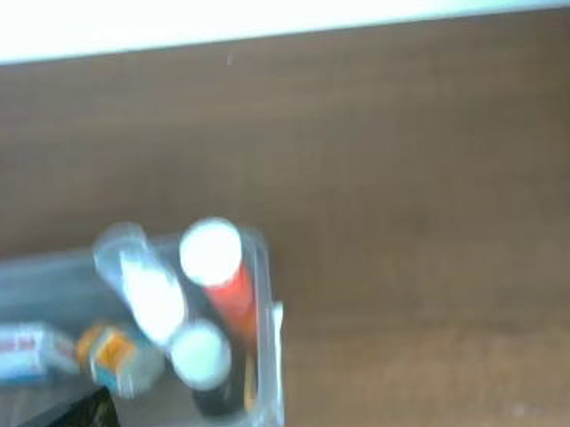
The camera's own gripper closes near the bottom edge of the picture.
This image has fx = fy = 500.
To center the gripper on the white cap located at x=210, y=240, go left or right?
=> left
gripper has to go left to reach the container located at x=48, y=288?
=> yep
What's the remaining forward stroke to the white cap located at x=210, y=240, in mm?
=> 187
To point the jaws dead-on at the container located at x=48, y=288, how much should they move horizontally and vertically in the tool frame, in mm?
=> 219 to the left, 111 down
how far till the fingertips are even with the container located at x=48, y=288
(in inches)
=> 8.9
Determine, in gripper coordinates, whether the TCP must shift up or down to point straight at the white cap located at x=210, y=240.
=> down
